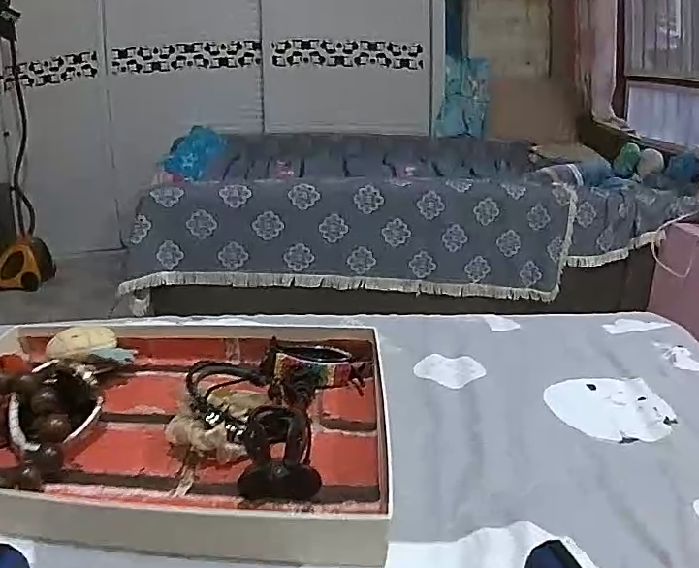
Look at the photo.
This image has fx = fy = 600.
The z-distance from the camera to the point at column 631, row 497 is 0.3 meters.
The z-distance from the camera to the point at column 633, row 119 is 3.3 meters.
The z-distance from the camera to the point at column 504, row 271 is 1.8 meters.
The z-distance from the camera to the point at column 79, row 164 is 3.3 meters.
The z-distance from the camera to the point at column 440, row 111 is 3.6 meters.
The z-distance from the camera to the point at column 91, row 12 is 3.1 meters.
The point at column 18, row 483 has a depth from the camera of 0.3 meters.
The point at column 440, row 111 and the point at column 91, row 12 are 2.2 meters apart.
